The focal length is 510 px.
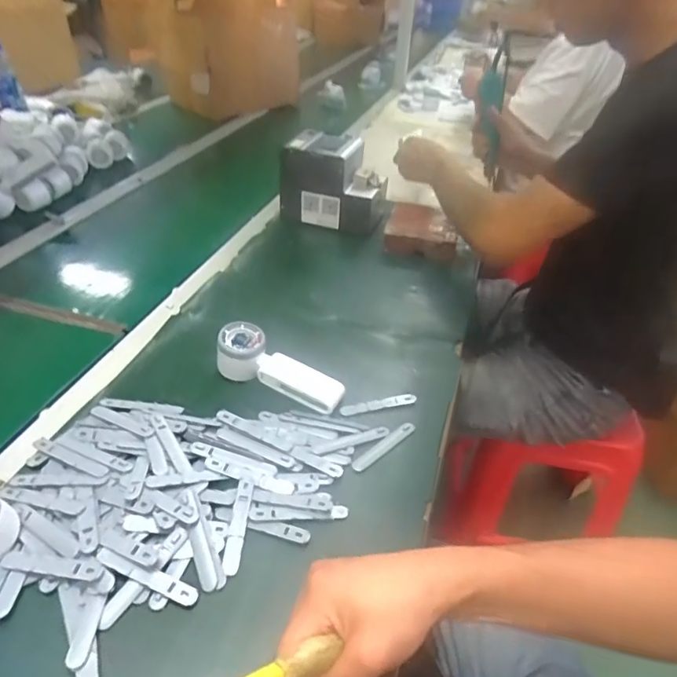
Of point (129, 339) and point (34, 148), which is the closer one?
point (129, 339)

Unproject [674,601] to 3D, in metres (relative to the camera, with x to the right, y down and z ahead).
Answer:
(0.234, 0.183, 0.356)

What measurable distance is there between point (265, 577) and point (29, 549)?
207 millimetres

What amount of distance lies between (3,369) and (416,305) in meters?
0.690

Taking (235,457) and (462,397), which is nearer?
(235,457)

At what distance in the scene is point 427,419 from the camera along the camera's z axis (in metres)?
0.610

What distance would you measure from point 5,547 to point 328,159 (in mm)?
750

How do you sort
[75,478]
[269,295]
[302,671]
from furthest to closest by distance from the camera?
[269,295], [75,478], [302,671]

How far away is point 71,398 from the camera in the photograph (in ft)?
2.054

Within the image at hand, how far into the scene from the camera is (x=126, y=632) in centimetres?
41.3

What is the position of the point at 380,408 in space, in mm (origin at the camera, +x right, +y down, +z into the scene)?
(51, 84, 616)

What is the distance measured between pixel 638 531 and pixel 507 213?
44.53 inches

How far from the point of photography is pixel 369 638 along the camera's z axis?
32.1cm

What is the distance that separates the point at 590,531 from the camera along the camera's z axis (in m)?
1.048

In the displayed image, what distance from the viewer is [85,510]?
0.470m

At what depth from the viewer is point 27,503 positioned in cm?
47.6

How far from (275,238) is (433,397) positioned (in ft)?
1.556

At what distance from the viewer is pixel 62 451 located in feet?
1.717

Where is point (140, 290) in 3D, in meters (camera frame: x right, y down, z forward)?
(-0.656, -0.160, 1.701)

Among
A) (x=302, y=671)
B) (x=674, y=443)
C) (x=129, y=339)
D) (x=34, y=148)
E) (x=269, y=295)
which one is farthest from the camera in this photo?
(x=674, y=443)

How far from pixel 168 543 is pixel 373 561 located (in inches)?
7.85

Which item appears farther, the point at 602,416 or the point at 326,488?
the point at 602,416

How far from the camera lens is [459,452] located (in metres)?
1.111
